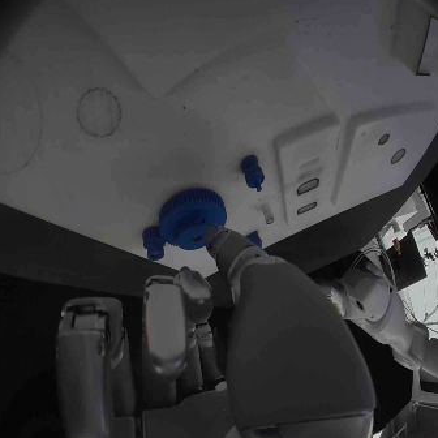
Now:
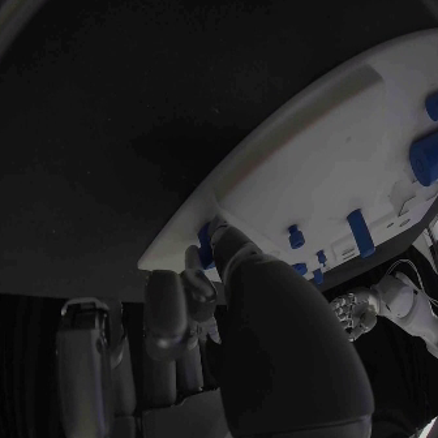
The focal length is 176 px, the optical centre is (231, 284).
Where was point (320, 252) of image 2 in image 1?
[248, 158]
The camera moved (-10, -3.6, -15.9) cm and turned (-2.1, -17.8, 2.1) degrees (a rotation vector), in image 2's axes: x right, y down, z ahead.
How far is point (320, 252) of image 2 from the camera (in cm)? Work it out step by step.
Same point in image 1: (248, 158)
Lens distortion: too large to triangulate
Depth by eye ≈ 26.2 cm
